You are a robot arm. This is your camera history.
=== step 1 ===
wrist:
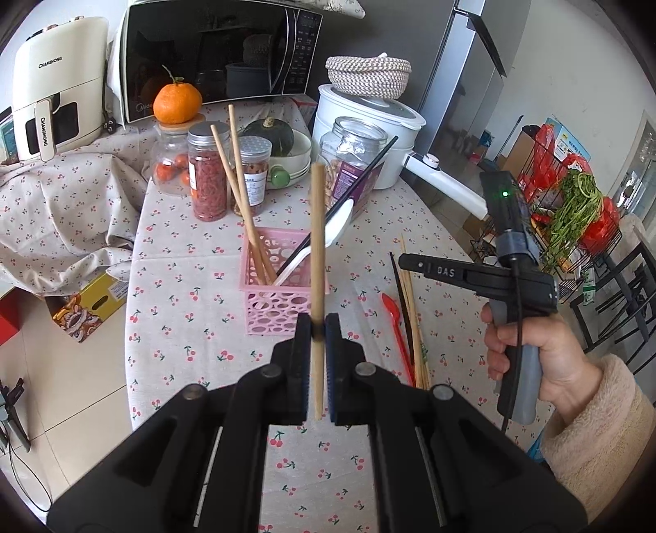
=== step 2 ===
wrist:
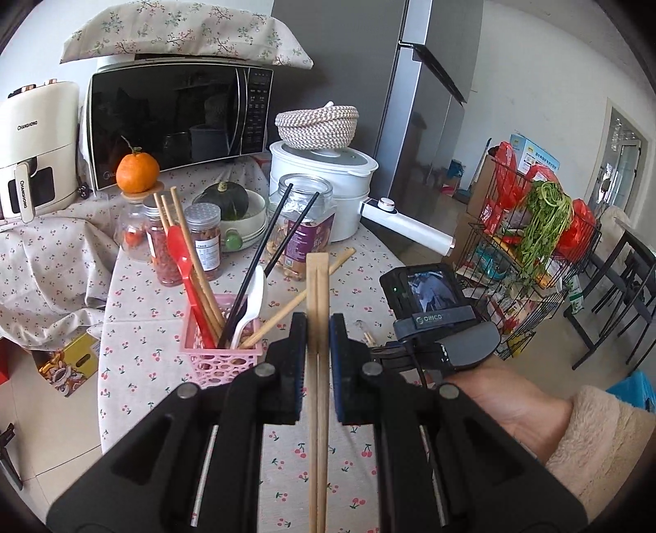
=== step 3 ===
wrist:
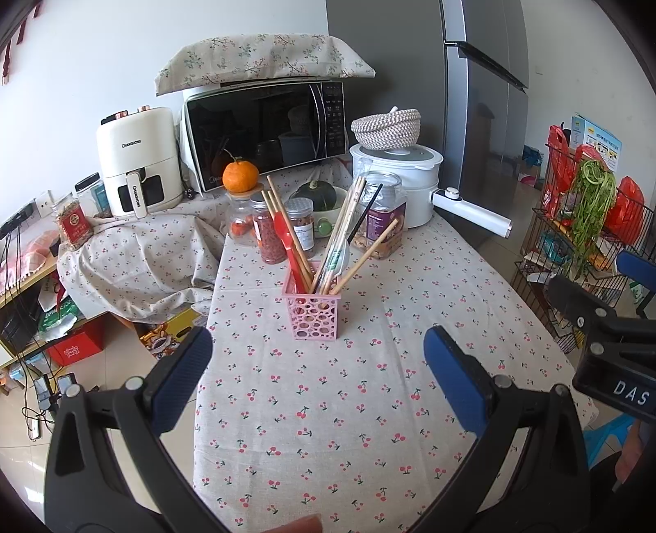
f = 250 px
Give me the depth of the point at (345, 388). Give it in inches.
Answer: 12.0
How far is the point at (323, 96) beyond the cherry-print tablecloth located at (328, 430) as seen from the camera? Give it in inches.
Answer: 13.9
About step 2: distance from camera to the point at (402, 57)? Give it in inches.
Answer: 18.2
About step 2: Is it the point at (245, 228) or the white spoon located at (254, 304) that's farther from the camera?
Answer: point at (245, 228)
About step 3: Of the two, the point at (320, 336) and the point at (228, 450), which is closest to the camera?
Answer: point at (228, 450)
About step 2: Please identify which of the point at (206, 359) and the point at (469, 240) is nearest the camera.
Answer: point at (206, 359)
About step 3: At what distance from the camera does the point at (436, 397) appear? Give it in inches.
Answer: 10.8
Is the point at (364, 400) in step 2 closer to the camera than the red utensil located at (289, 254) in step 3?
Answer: Yes.
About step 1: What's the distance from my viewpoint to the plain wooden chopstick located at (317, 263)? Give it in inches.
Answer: 4.6
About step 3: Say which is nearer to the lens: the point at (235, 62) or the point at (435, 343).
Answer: point at (435, 343)
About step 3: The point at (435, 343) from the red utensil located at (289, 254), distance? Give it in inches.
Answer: 11.1
